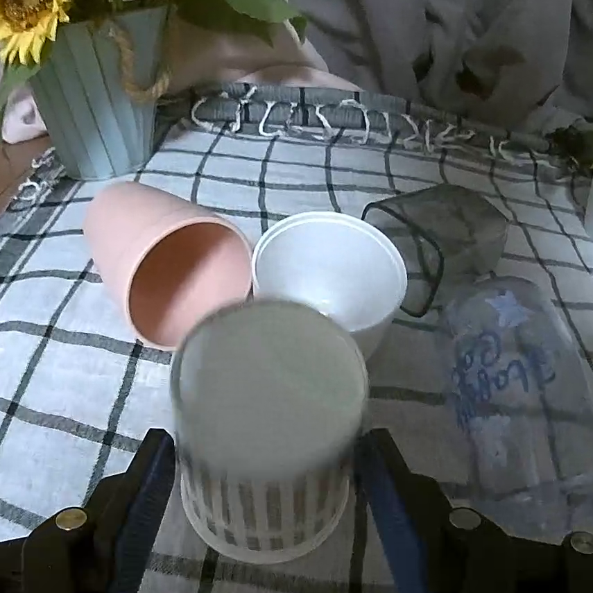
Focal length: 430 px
Give me the depth of the checked cloth. Round it. 0.20 m
width of the houndstooth paper cup located at (270,383)? Round it. 0.04 m
In the actual world, the houndstooth paper cup located at (270,383) is how far from the pink cup located at (169,261)? Round it. 0.15 m
Where along the depth axis is the white cup located at (335,263), counting from the camera? Round it. 0.19 m
The houndstooth paper cup located at (270,383) and the sunflower pot located at (96,88): which one is nearer to the camera? the houndstooth paper cup
